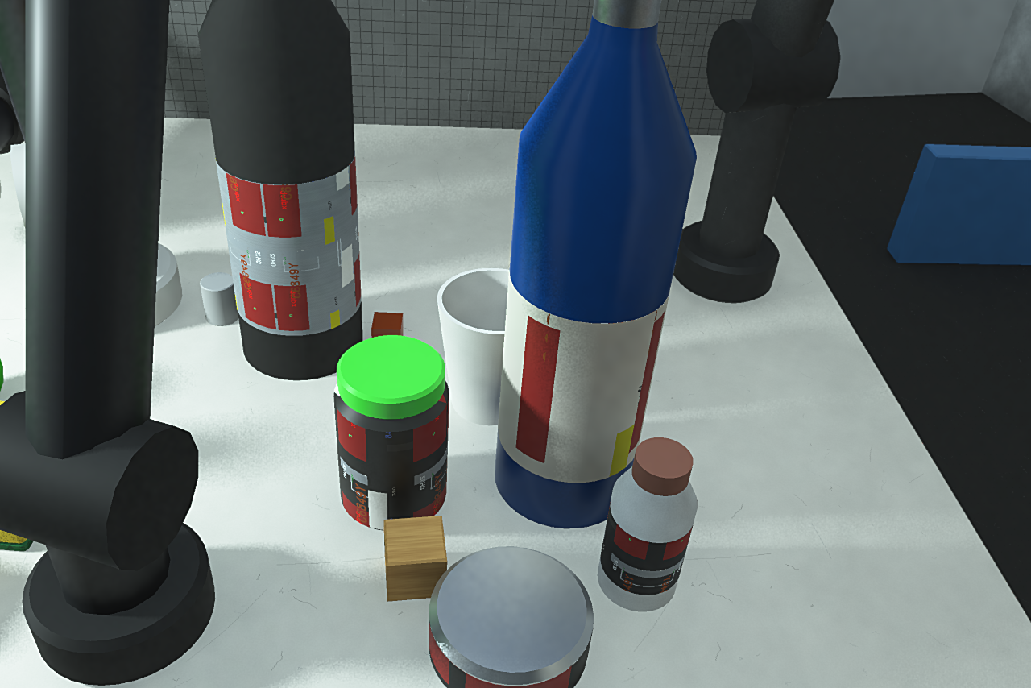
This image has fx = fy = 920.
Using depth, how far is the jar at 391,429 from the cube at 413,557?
Around 2.7 inches.
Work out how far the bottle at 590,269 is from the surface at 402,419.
roughly 5.3 inches
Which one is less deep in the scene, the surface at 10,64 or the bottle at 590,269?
That would be the bottle at 590,269.
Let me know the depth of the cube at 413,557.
It's roughly 19.5 inches from the lens.
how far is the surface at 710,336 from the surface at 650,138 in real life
Somewhere around 13.2 inches.
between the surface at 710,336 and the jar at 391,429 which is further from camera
Looks like the surface at 710,336.
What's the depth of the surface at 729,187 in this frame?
The camera is 28.7 inches from the surface at 729,187.
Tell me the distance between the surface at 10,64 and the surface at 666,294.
Somewhere around 15.7 inches.
